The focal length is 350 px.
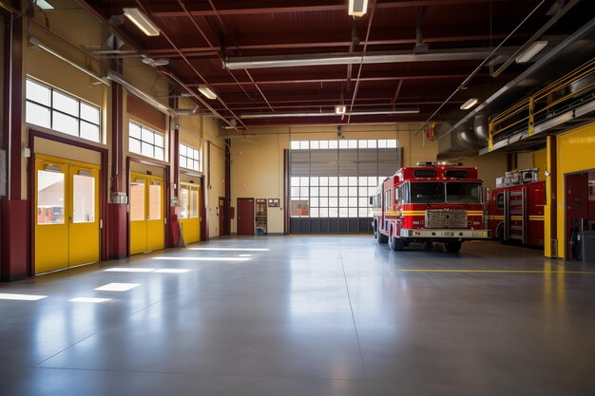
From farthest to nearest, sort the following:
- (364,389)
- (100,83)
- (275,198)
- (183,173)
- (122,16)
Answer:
(275,198) → (183,173) → (100,83) → (122,16) → (364,389)

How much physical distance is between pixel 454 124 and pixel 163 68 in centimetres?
1411

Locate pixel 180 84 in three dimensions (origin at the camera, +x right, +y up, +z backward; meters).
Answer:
(-4.73, 4.60, -14.09)

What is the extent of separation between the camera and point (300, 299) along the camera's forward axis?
20.6ft

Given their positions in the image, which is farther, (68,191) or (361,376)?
(68,191)

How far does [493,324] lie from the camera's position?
194 inches

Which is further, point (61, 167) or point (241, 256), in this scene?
point (241, 256)

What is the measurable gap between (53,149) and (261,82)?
8005 millimetres

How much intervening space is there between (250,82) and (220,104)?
3922 mm

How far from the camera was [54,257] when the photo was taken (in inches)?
372

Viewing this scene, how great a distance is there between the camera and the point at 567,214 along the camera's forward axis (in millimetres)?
11336

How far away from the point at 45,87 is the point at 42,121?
3.02 ft

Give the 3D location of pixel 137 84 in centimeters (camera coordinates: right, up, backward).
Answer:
(-605, 427, -1321)

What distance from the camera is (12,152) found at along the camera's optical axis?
7984 millimetres

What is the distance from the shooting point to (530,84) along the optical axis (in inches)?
459

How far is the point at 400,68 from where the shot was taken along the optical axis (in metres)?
13.9

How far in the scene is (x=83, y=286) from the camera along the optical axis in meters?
7.52

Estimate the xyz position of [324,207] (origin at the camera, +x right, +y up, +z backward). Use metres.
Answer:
(1.88, -0.66, -24.22)

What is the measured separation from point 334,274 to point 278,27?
778 cm

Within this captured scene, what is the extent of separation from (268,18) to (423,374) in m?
10.3

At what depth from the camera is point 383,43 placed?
35.2 ft

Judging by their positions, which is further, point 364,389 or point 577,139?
point 577,139

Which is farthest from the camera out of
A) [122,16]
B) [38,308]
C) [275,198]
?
[275,198]
